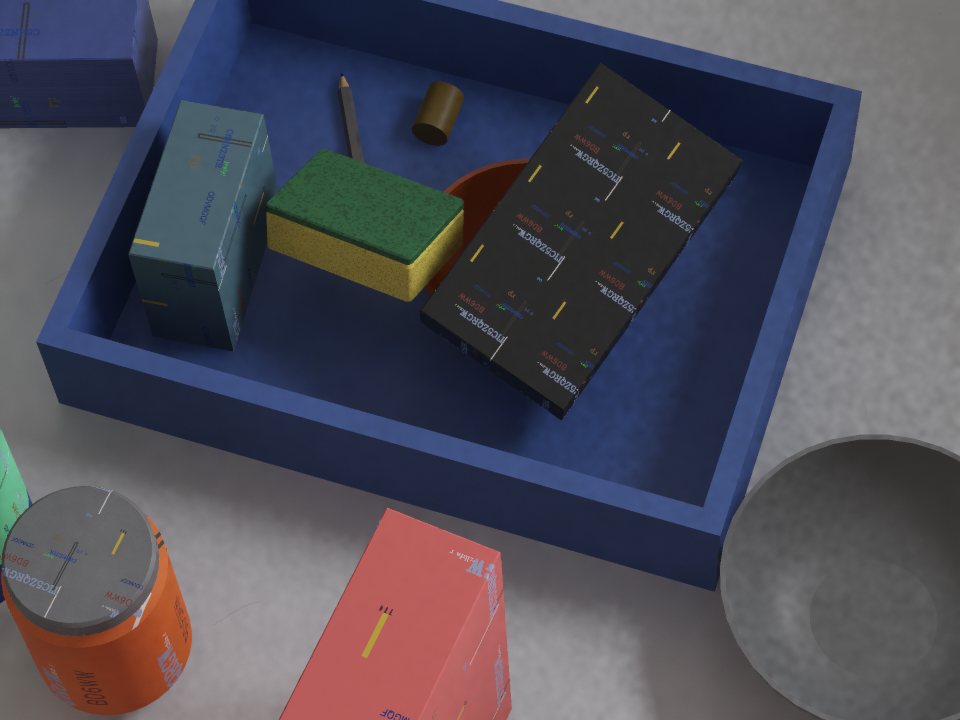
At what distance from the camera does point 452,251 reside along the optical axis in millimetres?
1560

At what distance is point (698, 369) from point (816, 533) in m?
0.13

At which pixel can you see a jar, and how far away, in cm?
(96, 600), 138.9 cm

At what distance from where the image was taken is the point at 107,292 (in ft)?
5.16

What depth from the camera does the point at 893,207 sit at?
1.63 metres

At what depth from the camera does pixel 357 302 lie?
1607mm

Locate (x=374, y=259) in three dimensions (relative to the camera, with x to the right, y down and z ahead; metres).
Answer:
(-0.060, -0.057, 1.523)

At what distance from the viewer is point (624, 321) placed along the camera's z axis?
150.9 centimetres

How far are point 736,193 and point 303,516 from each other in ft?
1.09

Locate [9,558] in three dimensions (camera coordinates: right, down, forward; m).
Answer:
(-0.245, 0.103, 1.402)

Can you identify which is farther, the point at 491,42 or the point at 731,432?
the point at 491,42

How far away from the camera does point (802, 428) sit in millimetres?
1559

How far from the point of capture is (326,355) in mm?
1590

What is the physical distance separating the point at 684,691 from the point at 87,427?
382 millimetres

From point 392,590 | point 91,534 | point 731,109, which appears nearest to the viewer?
point 392,590

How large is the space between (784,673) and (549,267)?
26.0cm

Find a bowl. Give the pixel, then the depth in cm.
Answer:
(852, 579), 150.9 cm

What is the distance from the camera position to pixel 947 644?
1.49 meters

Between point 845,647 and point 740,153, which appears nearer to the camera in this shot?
point 845,647
